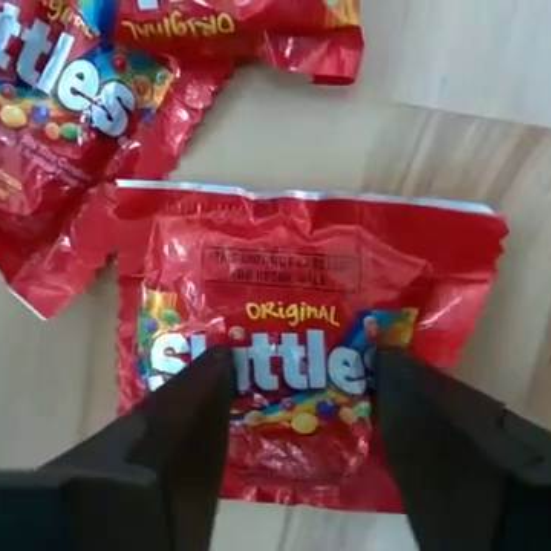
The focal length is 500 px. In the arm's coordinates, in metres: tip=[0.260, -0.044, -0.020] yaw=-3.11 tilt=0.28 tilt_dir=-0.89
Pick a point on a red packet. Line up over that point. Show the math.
Red packet: at (293, 355)
Where the gripper would land: (304, 366)
Offset right in the image ~ -0.001 m
Offset up in the image ~ 0.007 m
Image right, in the arm's axes = (cos(yaw), sin(yaw)) = (cos(-3.11), sin(-3.11)) = (-1.000, -0.032)
Image up, in the arm's axes = (-sin(yaw), cos(yaw)) = (0.032, -1.000)
Move = offset right * image right + offset up * image up = -0.001 * (-1.000, -0.032) + 0.007 * (0.032, -1.000) = (0.001, -0.007) m
New position = tip + move = (0.260, -0.044) + (0.001, -0.007) = (0.261, -0.051) m
Length of the move = sqrt(0.001**2 + (-0.007)**2) = 0.007 m
Lined up already (within 0.02 m)? 0.007 < 0.02, so yes
